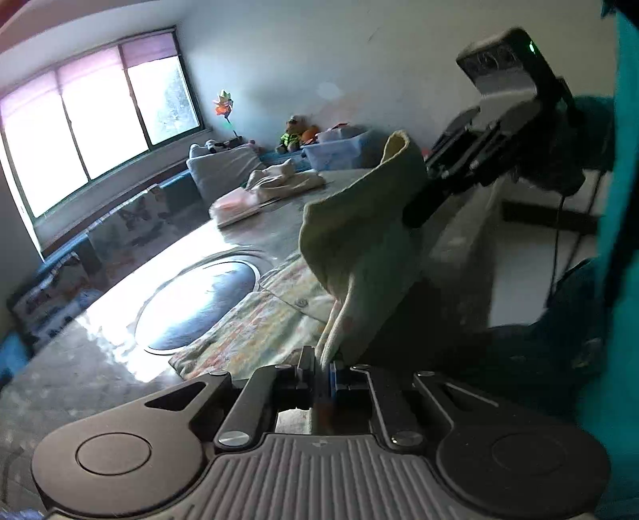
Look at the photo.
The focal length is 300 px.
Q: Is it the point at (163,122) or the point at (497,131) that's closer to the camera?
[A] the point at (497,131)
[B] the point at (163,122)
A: A
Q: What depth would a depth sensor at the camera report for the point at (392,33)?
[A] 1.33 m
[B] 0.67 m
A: A
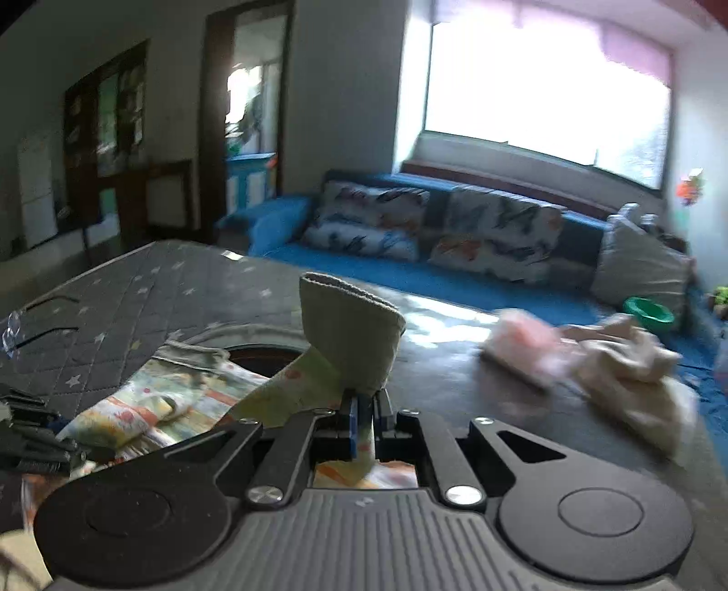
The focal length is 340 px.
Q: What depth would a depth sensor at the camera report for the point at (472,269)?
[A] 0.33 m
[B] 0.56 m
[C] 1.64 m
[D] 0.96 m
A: C
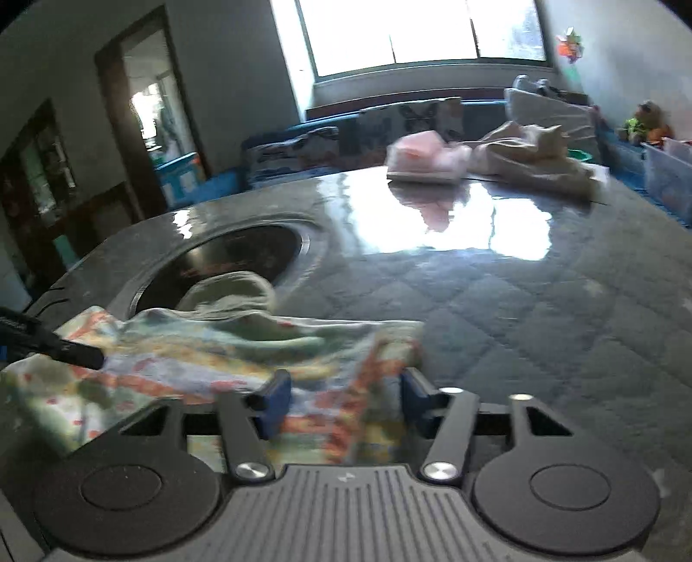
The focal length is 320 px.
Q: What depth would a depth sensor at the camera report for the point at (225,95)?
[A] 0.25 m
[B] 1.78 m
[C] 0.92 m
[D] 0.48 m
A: B
